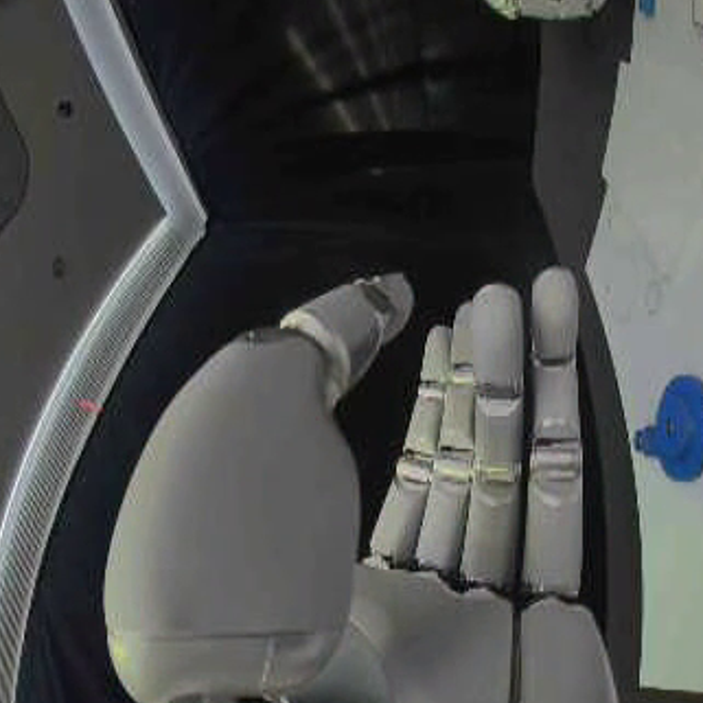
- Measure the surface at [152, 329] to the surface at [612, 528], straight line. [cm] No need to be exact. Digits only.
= 150
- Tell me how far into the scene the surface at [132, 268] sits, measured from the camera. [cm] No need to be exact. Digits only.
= 115
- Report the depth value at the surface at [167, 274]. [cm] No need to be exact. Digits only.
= 126
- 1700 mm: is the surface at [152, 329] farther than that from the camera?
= no
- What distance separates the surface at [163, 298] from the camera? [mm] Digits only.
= 1234
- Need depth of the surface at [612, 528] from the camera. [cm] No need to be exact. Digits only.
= 22
